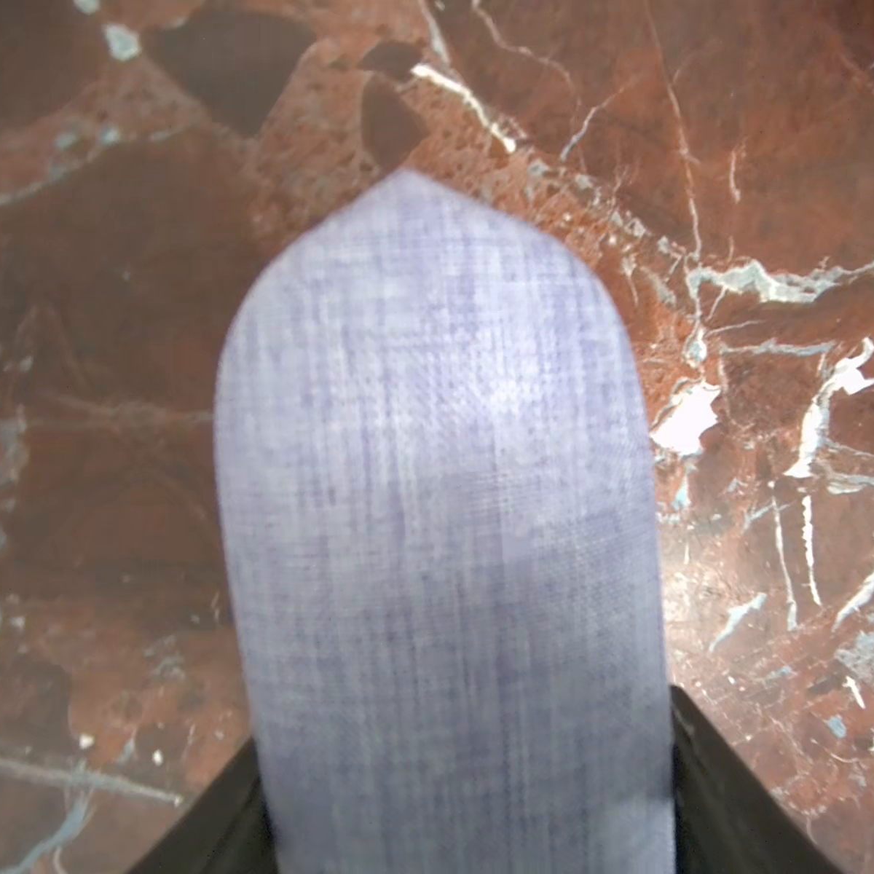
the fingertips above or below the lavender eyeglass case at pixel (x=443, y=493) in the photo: below
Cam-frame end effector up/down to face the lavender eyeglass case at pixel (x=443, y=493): up
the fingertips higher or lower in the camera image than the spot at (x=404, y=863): higher
